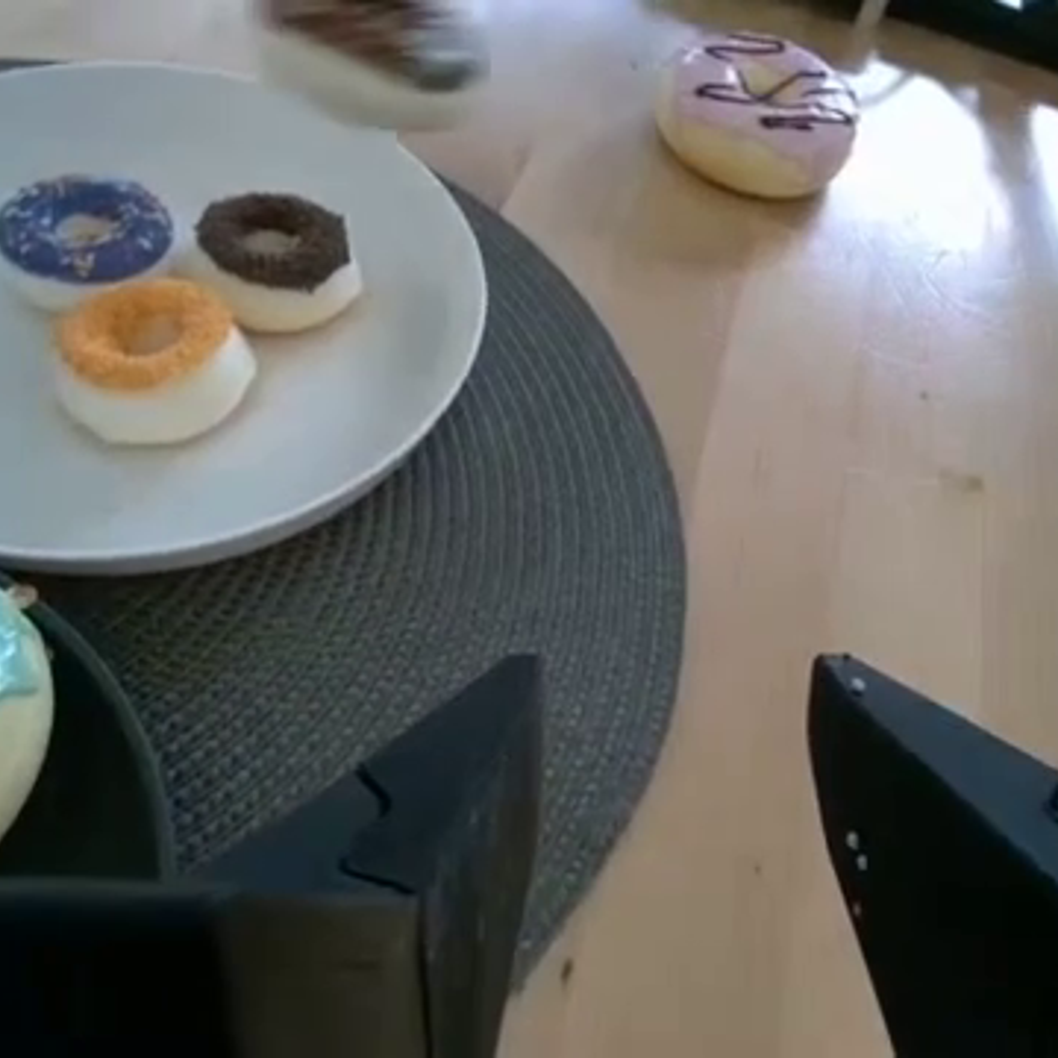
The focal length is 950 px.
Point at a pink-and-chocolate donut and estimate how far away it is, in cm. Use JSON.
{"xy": [756, 107], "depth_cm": 37.7}
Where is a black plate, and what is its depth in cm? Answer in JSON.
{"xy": [92, 827], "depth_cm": 18.6}
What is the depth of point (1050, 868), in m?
0.061
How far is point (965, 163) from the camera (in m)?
0.446
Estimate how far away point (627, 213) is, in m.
0.368
